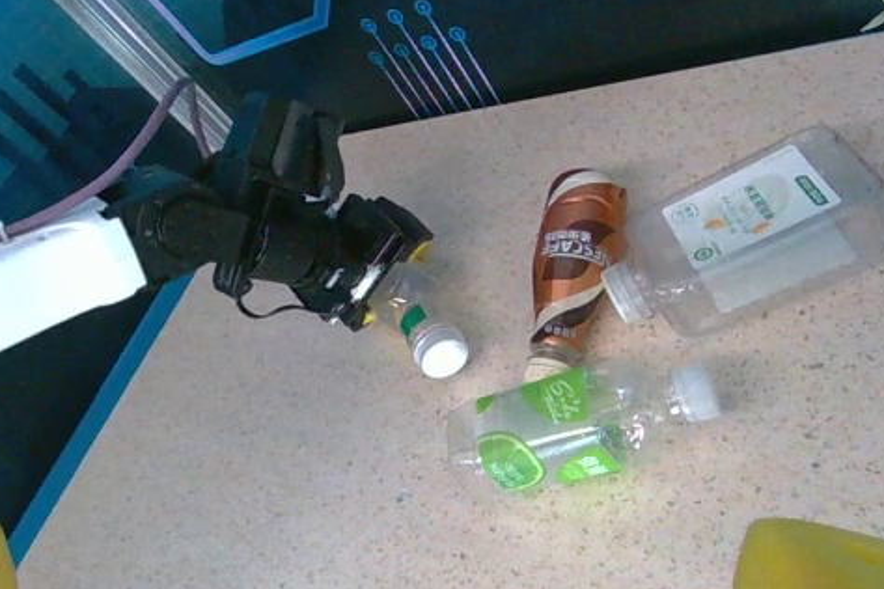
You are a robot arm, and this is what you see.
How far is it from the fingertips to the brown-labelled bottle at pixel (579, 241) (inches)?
17.5 inches
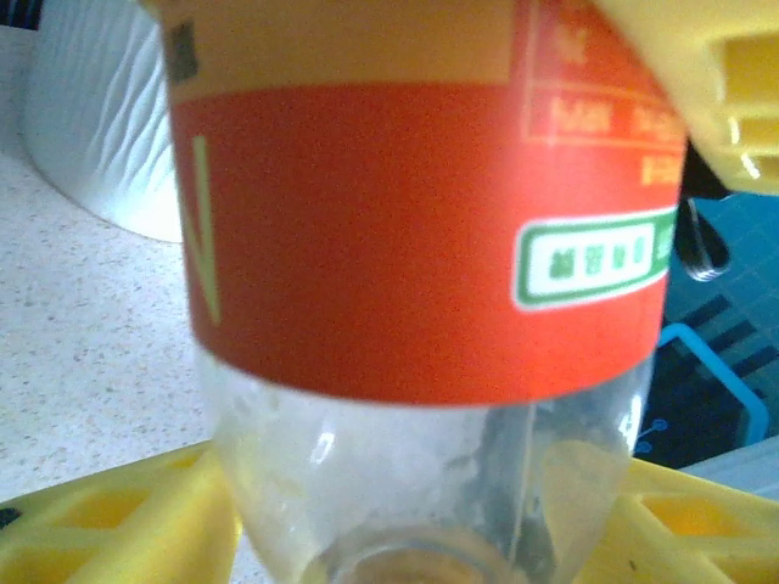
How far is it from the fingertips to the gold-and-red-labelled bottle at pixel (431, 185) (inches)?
2.6 inches
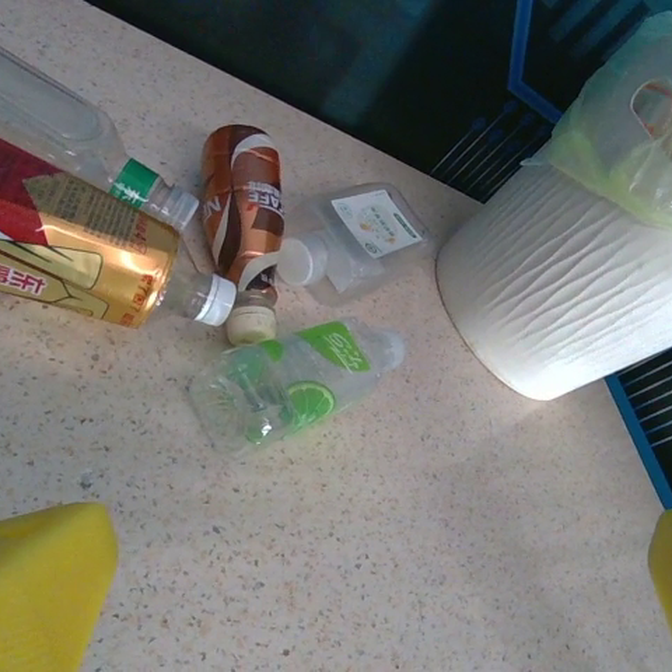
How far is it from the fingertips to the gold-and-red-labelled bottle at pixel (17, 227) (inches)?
9.7 inches
